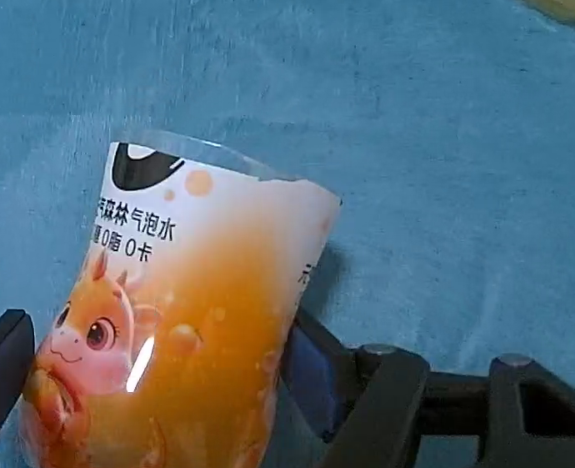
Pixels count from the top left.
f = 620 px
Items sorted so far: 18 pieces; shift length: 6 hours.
Distance of pixel (478, 263) from the lens (mm)? Answer: Approximately 190mm.
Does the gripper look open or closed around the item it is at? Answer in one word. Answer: Closed
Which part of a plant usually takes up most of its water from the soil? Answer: The roots.
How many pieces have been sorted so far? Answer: 18 pieces have been sorted so far.
Is pixel (570, 134) nearer the camera than pixel (71, 430) is? Answer: No.
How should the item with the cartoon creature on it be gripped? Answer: Gently, without crushing it.
Depth-wise, how much farther is pixel (68, 140) than pixel (253, 353) (mm)? Answer: Approximately 80mm.
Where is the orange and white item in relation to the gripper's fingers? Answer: The orange and white item is between the gripper's black fingers.
Distance from camera to the orange cartoon-label cup seen at (174, 319): does it exceed 210mm? Answer: No.
